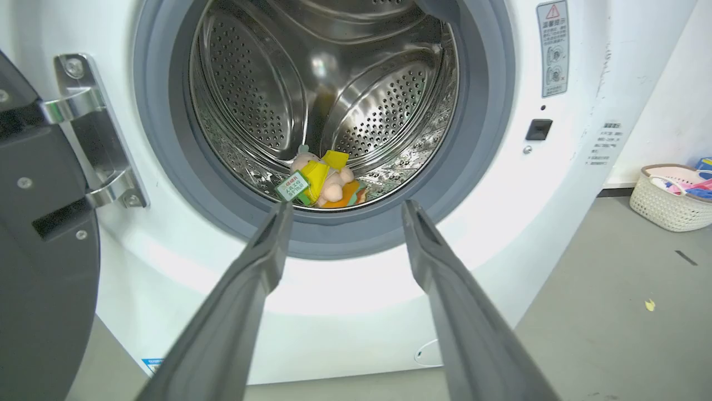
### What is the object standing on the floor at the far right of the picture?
A white basket

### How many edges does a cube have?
Twelve edges

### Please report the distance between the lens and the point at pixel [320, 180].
Approx. 46.9 centimeters

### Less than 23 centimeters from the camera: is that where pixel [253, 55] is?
No

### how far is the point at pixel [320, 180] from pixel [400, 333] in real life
Approx. 27.7 centimeters

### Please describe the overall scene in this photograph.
A white front-loading washing machine stands with its door open to the left, revealing a perforated metal drum with a few small, colourful items at the bottom. Two dark gripper fingers extend from the lower edge of the picture towards the opening. A white basket holding colourful items sits on the grey floor at the right.

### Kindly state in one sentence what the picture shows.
The picture shows a gripper positioned before an open front-loading washing machine that has a small, colourful bundle of items inside its drum.

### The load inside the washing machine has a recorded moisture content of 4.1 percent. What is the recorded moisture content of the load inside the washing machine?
4.1 percent

